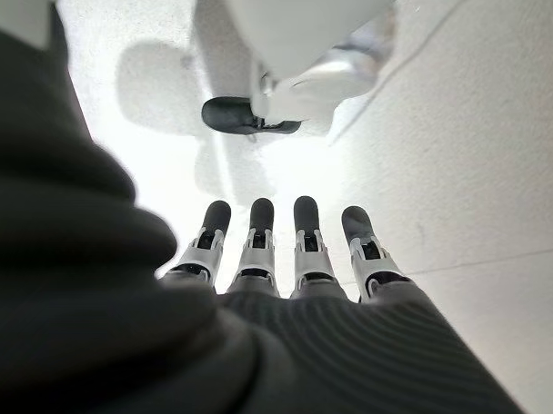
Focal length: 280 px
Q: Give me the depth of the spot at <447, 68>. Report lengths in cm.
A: The camera sees the spot at <447, 68> at a depth of 52.2 cm.
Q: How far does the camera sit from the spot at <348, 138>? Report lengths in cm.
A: The spot at <348, 138> appears at a camera distance of 54.8 cm.
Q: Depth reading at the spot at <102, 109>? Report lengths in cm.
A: The distance from the camera to the spot at <102, 109> comes out to 51.2 cm.
